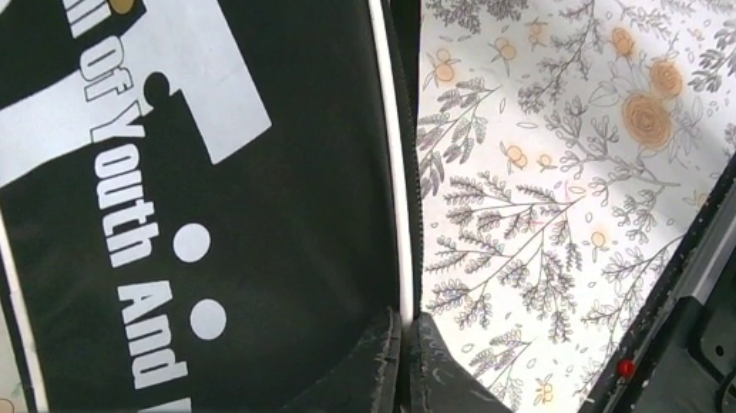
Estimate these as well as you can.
Please report the distance between the fingertips and the black cover located at (292, 207).
(A) 3 centimetres
(B) 5 centimetres
B
